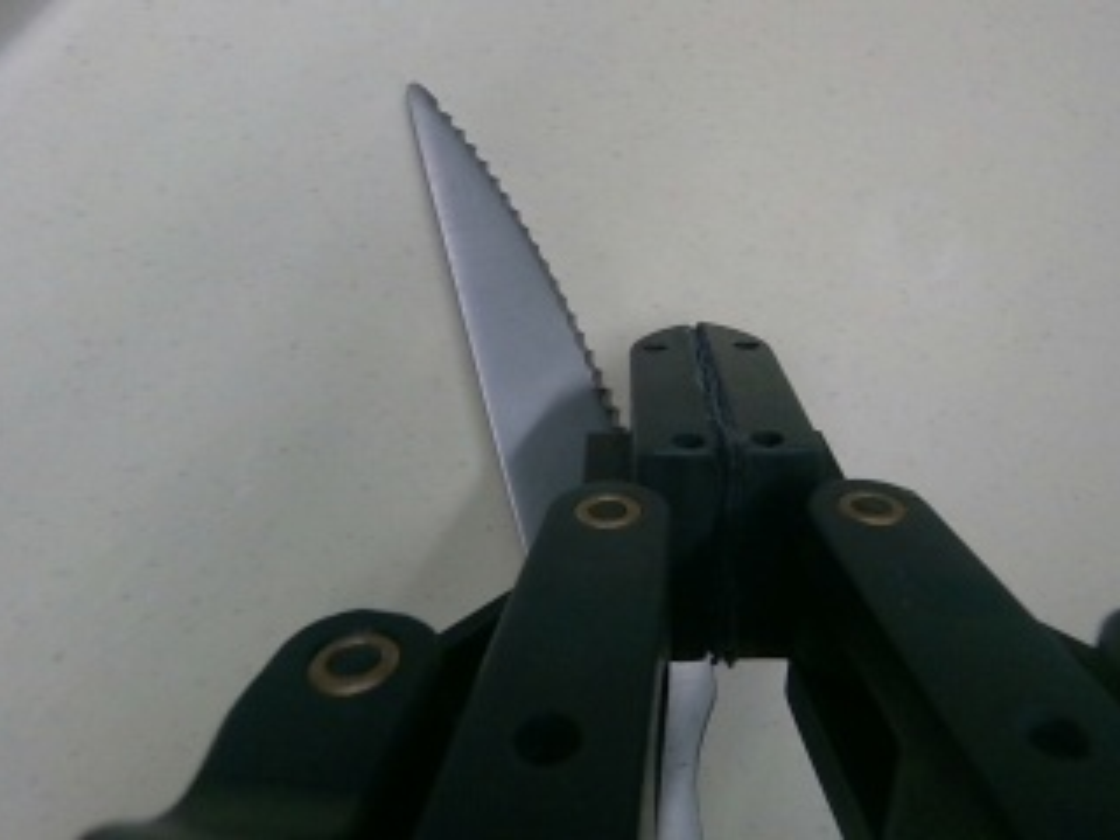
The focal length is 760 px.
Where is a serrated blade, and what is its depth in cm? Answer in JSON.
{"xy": [544, 393], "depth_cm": 10.1}
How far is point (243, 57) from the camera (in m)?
0.110
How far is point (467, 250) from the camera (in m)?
0.111
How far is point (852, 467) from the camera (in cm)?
11.3
